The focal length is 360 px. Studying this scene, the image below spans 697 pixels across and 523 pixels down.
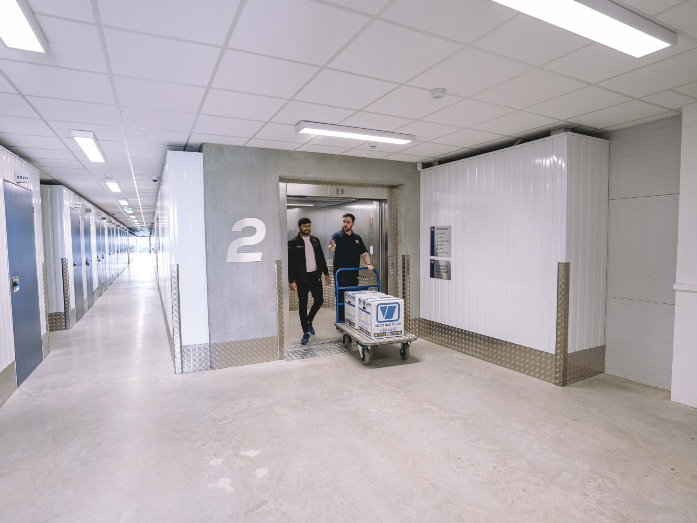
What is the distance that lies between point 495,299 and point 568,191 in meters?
1.66

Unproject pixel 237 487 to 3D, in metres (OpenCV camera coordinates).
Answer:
(-0.77, 1.57, 2.51)

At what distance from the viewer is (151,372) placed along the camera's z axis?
4.80 metres

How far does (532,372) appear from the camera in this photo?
15.3 feet

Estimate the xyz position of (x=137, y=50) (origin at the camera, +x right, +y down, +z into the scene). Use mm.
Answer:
(-1423, -1425, 2417)

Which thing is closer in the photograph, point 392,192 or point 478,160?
point 478,160

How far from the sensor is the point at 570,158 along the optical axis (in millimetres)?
4288

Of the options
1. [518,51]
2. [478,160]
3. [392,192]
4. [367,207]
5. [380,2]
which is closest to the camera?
[380,2]

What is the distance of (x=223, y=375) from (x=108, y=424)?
4.84 ft

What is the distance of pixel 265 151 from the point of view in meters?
5.11

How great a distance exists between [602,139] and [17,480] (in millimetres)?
6639

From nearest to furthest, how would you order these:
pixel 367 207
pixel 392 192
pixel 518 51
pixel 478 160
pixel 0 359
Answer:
pixel 518 51 → pixel 0 359 → pixel 478 160 → pixel 392 192 → pixel 367 207

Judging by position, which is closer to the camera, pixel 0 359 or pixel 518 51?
pixel 518 51

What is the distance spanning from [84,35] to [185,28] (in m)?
0.65

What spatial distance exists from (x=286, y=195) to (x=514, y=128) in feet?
11.4

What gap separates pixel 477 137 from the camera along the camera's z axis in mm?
4741

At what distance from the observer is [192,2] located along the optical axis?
77.9 inches

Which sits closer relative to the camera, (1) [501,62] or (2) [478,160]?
(1) [501,62]

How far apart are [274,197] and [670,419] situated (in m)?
5.01

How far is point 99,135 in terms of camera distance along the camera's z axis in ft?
14.1

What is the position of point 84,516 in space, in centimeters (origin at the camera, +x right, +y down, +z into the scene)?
(-165, 159, 222)

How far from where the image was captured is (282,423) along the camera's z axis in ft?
11.1

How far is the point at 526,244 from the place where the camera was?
4736 millimetres
